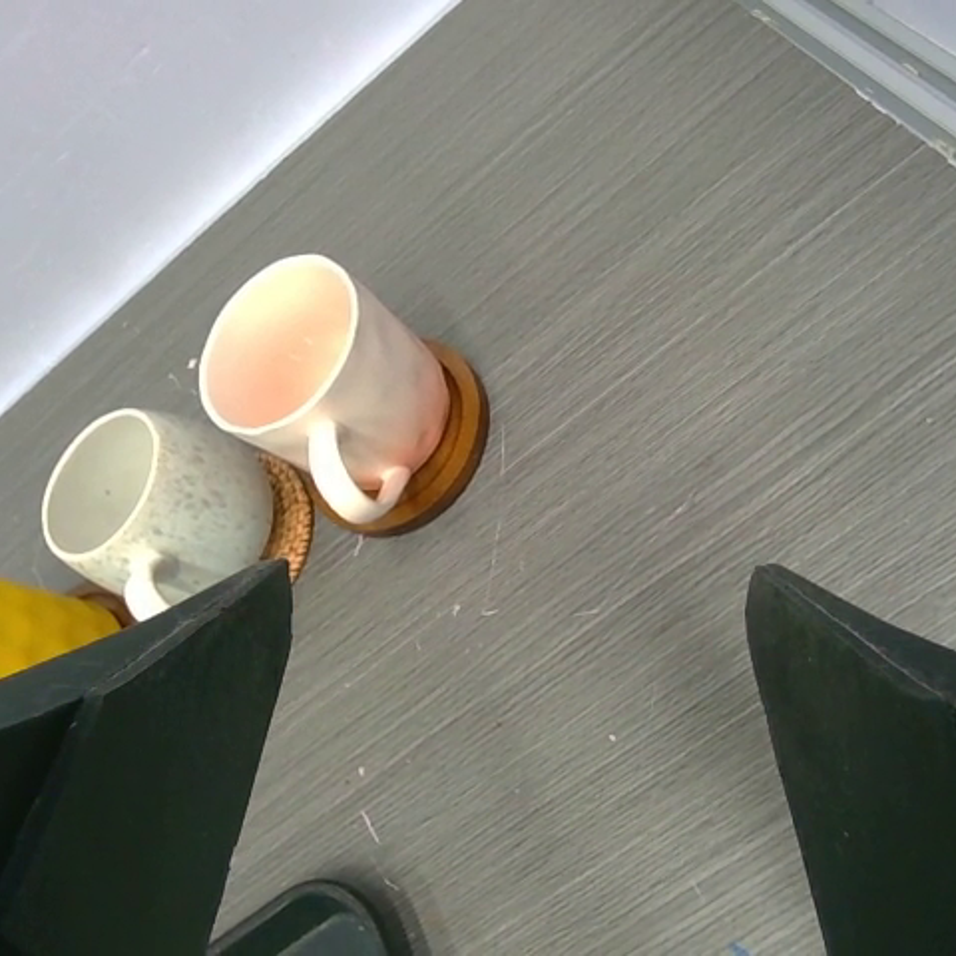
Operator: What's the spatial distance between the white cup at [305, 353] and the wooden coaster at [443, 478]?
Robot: About 8.9 cm
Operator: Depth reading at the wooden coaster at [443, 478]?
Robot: About 38.1 cm
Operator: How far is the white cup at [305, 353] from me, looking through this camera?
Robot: About 37.4 cm
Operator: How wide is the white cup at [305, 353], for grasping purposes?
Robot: About 7.8 cm
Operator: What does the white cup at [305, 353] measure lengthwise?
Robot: About 11.6 cm
